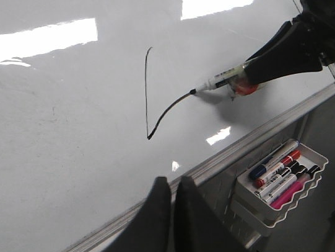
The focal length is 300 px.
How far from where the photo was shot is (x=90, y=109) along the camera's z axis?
27.8cm

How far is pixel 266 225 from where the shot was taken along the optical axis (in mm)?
520

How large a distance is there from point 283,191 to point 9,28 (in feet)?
1.563

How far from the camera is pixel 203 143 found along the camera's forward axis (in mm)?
343

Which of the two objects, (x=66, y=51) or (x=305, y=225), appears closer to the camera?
(x=66, y=51)

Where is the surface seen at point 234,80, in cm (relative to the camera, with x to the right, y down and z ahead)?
(7.8, -5.2, 35.1)

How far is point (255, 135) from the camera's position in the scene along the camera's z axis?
0.392 m

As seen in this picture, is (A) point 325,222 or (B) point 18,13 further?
(A) point 325,222

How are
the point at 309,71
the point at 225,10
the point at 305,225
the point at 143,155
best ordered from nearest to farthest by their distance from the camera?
the point at 143,155 < the point at 309,71 < the point at 225,10 < the point at 305,225

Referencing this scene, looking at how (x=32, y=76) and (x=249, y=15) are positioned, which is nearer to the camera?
(x=32, y=76)

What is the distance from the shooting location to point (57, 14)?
0.280 meters

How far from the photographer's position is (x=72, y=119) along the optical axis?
267mm

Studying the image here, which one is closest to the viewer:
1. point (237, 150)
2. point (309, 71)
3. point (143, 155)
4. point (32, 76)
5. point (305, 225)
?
point (32, 76)

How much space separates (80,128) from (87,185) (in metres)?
0.050

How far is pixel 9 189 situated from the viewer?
230 mm

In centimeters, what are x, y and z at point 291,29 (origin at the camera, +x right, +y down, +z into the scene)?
(13.5, -10.5, 32.8)

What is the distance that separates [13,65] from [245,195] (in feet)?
1.348

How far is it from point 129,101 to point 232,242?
0.239m

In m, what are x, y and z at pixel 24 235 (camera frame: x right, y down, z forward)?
(-0.103, 0.078, 0.228)

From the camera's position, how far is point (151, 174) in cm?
29.5

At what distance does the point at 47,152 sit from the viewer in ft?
0.821

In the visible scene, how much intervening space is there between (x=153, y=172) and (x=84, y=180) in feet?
0.221

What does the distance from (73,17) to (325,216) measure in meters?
1.437
